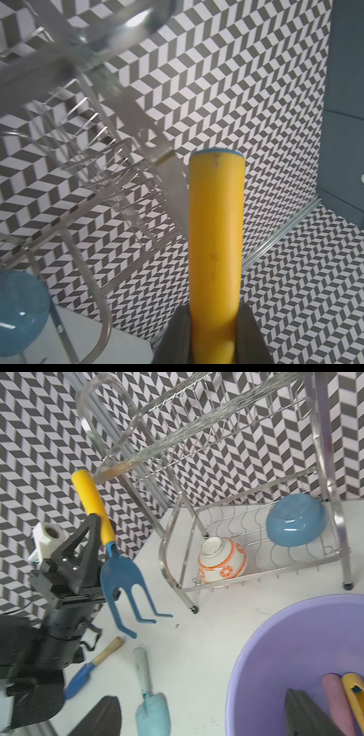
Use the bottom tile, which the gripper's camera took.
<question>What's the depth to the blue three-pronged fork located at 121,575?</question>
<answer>0.300 meters.</answer>
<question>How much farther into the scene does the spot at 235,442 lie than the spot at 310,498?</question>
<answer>0.133 meters.</answer>
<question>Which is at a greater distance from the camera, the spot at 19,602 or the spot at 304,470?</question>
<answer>The spot at 19,602.</answer>
